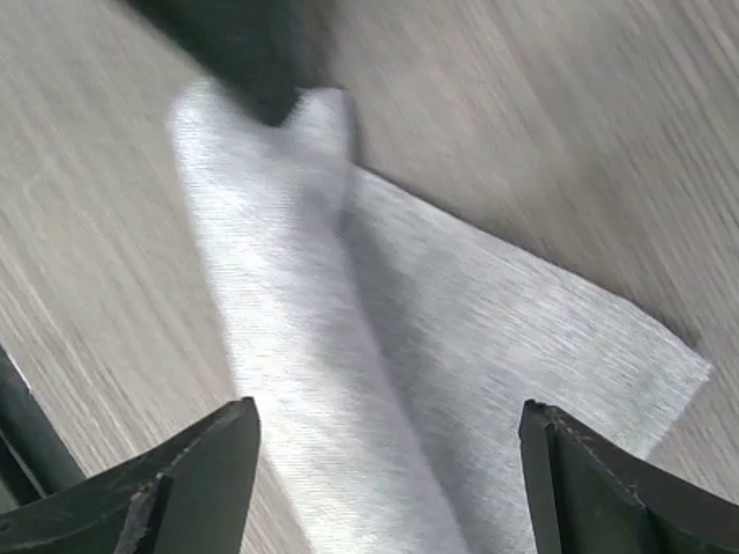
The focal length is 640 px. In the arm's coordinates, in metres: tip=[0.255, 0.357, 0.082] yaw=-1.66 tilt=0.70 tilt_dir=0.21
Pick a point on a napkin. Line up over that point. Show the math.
Napkin: at (367, 391)
Going straight down, the gripper lands at: (441, 353)
Gap right in the picture: about -0.016 m
Gap up in the picture: about -0.006 m
Picture right, in the arm's axes = (cos(yaw), sin(yaw)) = (cos(-1.66), sin(-1.66)) = (-0.089, -0.996)
Picture up, in the arm's axes = (-sin(yaw), cos(yaw)) = (0.996, -0.089)
Move = gap right * picture right + gap up * picture up = -0.016 * (-0.089, -0.996) + (-0.006) * (0.996, -0.089) = (-0.005, 0.016) m
New position = tip + move = (0.255, 0.357) + (-0.005, 0.016) = (0.250, 0.373) m
Distance to move = sqrt((-0.005)^2 + 0.016^2) = 0.017 m
Lined up before moving (within 0.02 m)? 0.017 < 0.02, so yes
